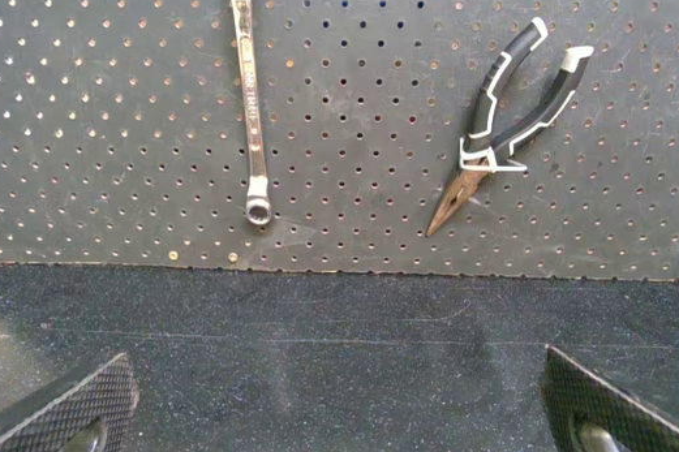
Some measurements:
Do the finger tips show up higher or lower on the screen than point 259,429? The finger tips are higher in the frame.
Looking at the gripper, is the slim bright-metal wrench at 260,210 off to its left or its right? For the slim bright-metal wrench at 260,210, it's left.
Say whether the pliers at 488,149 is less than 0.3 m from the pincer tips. Yes
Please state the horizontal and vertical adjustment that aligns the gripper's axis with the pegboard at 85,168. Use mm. Aligning the claw with the pegboard at 85,168 in the tool frame takes 212 mm to the left and 41 mm down.
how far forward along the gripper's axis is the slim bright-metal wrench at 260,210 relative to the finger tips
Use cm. 23.7 cm along the approach axis.
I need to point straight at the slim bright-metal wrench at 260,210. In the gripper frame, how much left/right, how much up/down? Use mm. Move 70 mm to the left and 73 mm down.
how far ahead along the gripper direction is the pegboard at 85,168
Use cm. That'd be 23.9 cm.
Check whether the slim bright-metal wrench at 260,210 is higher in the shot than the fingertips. Yes.
